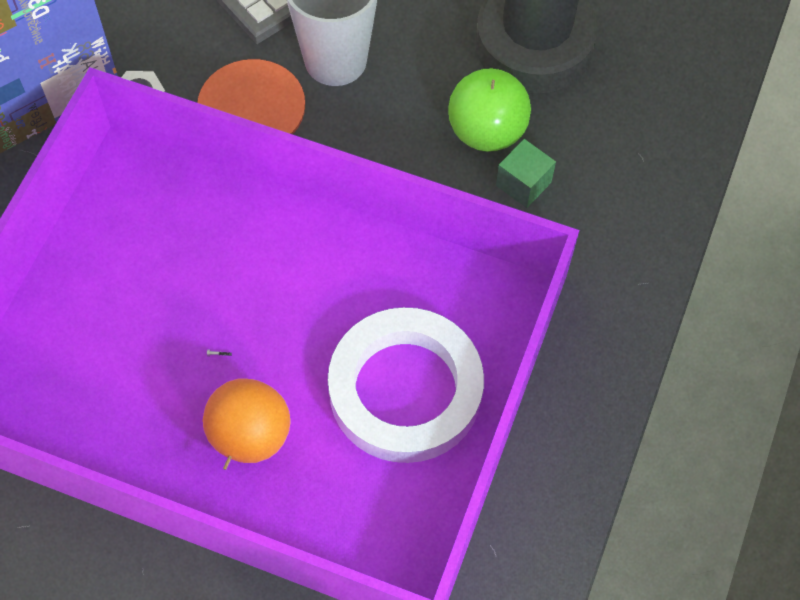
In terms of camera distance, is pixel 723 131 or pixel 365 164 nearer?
pixel 365 164

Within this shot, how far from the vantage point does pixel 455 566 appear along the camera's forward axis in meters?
0.86

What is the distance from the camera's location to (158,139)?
3.520 ft

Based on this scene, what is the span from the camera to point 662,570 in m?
1.67

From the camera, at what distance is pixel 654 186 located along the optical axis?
1.07 meters

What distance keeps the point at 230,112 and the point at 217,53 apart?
6.4cm

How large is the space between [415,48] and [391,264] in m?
0.21

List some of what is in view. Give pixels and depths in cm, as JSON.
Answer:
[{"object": "coaster", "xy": [256, 94], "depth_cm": 109.9}]

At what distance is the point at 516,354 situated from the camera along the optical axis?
100.0 cm

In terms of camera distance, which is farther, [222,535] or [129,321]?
[129,321]

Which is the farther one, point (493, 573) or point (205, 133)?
point (205, 133)

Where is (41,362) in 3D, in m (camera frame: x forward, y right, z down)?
(0.993, -0.271, 0.047)

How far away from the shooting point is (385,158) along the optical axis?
107.8 cm

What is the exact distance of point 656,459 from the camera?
5.679 ft

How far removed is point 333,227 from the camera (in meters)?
1.05

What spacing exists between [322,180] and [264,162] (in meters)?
0.05

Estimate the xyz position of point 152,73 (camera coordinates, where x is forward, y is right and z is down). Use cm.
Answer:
(108.7, -20.5, -18.7)

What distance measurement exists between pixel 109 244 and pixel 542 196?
0.35 metres
